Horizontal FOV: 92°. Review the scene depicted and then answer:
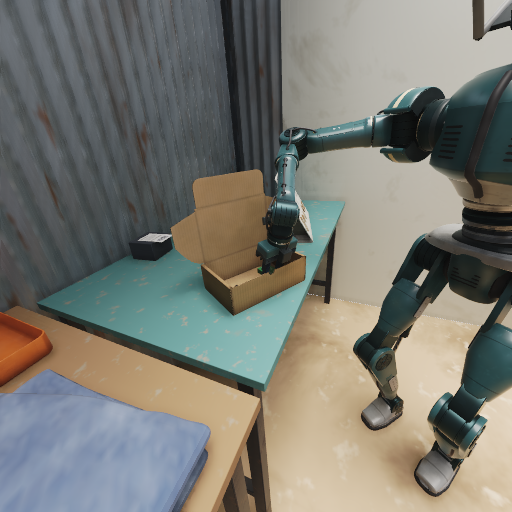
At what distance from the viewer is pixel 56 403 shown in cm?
37.2

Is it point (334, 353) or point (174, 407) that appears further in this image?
point (334, 353)

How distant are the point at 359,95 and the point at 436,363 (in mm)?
1532

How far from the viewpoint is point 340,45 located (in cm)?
127.4

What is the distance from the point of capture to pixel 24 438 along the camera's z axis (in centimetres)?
32.8

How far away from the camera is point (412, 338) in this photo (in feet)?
5.018

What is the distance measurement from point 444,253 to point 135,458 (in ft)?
2.851

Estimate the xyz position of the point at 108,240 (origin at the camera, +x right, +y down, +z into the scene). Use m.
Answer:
(-0.582, -0.061, 0.968)

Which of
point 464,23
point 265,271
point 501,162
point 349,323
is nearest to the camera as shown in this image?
point 501,162

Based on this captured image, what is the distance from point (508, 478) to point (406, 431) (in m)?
0.327

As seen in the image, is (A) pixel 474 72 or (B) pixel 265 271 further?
(A) pixel 474 72

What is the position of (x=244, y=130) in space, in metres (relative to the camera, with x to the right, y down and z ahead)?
(-0.078, -0.856, 1.672)

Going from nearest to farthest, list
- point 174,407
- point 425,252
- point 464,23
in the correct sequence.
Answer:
point 174,407, point 425,252, point 464,23

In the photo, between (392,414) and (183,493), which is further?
(392,414)

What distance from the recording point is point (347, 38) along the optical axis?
4.105ft

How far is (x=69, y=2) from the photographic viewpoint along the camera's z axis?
0.760 meters

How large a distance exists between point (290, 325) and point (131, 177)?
0.887m

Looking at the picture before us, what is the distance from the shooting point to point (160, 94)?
1106mm

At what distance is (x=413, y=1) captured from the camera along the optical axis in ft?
3.635

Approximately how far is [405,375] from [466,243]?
3.169ft

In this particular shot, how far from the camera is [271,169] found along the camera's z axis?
1719 mm

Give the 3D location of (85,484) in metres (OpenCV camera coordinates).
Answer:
(-0.194, 0.260, 0.279)

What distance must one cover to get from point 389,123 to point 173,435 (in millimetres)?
827
